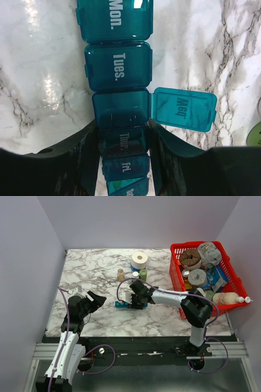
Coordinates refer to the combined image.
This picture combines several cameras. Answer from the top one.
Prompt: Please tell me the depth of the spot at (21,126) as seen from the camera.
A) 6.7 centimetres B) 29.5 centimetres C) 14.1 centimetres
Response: C) 14.1 centimetres

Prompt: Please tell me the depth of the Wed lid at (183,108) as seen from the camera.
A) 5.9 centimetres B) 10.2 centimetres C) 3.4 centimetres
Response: B) 10.2 centimetres

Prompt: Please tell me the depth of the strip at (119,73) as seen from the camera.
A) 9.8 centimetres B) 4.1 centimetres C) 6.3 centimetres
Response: A) 9.8 centimetres

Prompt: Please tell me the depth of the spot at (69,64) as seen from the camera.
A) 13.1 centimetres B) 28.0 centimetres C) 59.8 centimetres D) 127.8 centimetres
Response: A) 13.1 centimetres

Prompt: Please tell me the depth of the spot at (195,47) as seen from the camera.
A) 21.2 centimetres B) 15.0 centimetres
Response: B) 15.0 centimetres

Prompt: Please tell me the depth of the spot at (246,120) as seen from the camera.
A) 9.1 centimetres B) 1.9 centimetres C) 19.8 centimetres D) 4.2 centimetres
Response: C) 19.8 centimetres

